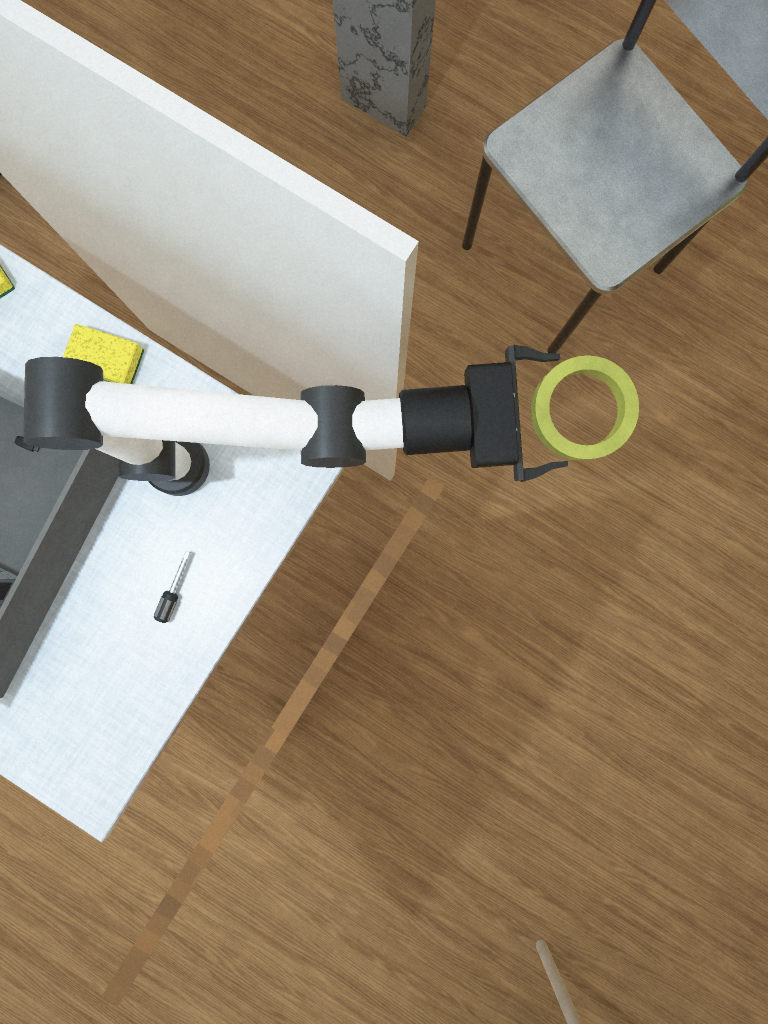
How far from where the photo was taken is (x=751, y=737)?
1860 mm

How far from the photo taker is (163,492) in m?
0.98

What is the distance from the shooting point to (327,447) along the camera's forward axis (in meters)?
0.69

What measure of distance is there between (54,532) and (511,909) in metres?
1.54

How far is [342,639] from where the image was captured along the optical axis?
0.77 meters

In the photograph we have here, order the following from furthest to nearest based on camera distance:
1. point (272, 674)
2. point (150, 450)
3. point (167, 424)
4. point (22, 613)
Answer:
point (272, 674) → point (22, 613) → point (150, 450) → point (167, 424)

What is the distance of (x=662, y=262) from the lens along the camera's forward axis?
1.92 meters

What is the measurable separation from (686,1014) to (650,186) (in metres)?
2.00

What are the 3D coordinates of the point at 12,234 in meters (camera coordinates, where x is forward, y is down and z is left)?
(1.984, -0.776, 1.039)

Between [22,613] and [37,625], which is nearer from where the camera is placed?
[22,613]

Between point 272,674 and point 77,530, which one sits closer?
point 77,530

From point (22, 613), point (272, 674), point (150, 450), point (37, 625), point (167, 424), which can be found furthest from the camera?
point (272, 674)

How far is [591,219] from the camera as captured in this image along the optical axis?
150.8cm

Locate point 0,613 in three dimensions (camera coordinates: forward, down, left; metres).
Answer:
(0.875, 0.125, 0.473)

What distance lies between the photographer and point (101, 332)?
99.9cm

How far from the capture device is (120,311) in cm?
196.4

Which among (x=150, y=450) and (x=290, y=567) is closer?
(x=150, y=450)

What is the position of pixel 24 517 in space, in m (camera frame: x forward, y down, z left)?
(1.003, 0.008, 0.509)

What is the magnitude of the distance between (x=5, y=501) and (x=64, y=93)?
554 mm

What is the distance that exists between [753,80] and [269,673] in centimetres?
168.4

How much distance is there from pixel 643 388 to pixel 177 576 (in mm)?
1450

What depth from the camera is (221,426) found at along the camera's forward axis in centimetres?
67.0

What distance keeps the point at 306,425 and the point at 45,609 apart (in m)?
0.54
